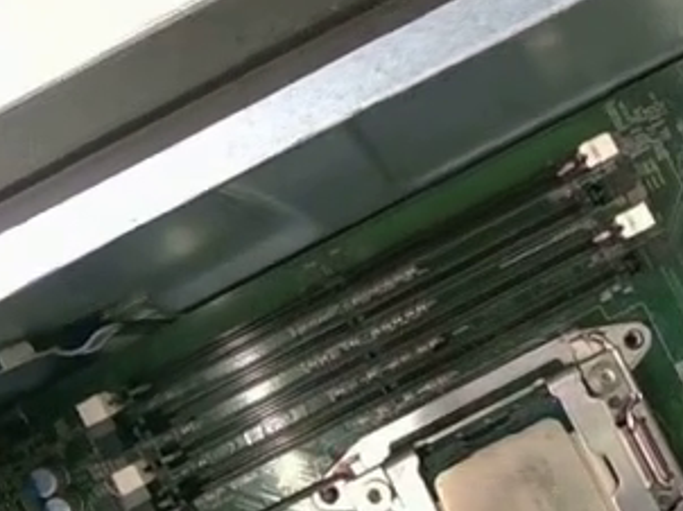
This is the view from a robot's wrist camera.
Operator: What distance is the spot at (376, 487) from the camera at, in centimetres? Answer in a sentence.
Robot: Relative to the camera, the spot at (376, 487) sits at a depth of 24.1 cm.
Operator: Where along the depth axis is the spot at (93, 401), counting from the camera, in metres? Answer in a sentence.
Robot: The spot at (93, 401) has a depth from the camera of 0.240 m.
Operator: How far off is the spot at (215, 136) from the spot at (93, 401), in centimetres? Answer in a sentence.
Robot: The distance of the spot at (93, 401) from the spot at (215, 136) is about 15.5 cm.
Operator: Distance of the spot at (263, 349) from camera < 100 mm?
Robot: no
